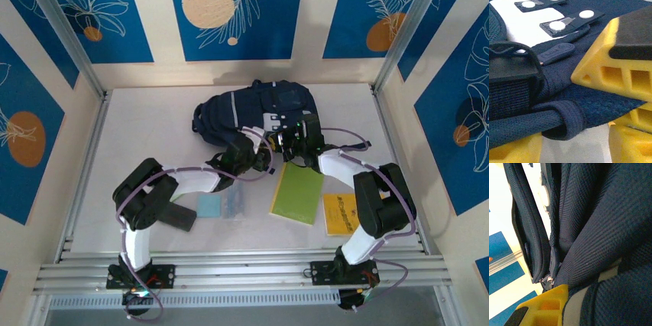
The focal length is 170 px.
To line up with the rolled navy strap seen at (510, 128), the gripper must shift left.
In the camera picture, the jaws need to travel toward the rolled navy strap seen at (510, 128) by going up.
